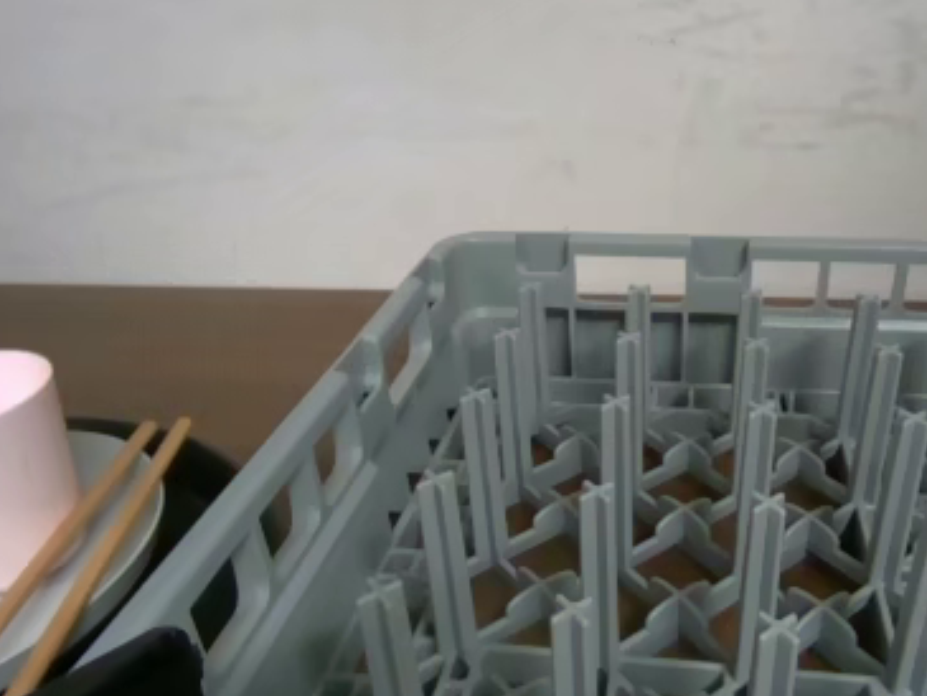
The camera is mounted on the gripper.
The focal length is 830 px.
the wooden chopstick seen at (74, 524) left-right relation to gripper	Left
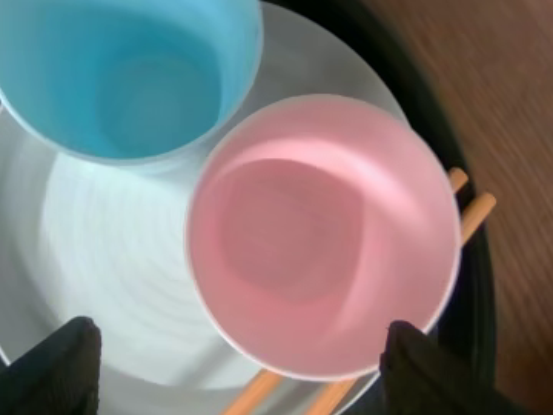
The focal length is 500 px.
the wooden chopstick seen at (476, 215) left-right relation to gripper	Right
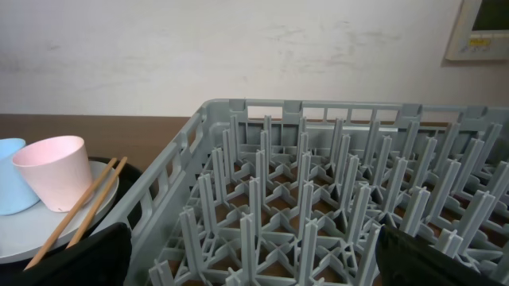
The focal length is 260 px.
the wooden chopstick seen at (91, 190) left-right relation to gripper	Left
